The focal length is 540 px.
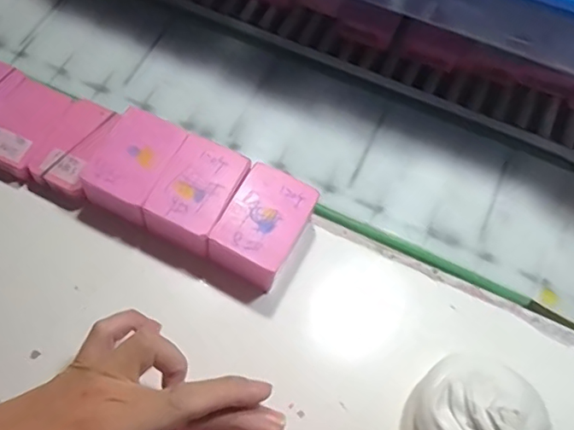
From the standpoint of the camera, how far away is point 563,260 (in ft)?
1.320

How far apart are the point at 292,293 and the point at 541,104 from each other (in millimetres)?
261

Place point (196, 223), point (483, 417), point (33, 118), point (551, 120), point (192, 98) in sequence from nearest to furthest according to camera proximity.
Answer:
point (483, 417)
point (196, 223)
point (33, 118)
point (192, 98)
point (551, 120)

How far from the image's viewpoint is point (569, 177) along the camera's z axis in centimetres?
43.4

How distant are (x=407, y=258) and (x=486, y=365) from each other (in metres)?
0.091

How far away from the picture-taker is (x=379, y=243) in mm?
399

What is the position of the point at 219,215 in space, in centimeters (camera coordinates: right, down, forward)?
(-4.5, 0.0, 35.1)

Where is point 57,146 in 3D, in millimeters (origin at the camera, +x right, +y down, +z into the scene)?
(-164, -49, 372)

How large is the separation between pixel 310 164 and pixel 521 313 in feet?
0.572

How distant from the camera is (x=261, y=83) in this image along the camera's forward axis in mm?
437

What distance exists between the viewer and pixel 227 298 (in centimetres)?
36.4

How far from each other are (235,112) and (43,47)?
0.547 ft

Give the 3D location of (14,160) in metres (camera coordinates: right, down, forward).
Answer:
(-0.195, -0.039, 0.368)

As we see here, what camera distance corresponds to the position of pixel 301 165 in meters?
0.409

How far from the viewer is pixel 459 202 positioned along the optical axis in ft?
1.345

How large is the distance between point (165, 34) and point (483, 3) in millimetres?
236

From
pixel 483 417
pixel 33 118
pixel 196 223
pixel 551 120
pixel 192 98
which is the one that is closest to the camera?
pixel 483 417

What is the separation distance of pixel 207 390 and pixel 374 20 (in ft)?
1.112

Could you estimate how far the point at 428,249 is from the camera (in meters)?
0.394

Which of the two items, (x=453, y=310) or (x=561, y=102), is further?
(x=561, y=102)

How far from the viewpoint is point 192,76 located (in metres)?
0.435

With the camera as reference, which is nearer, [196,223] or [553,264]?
[196,223]
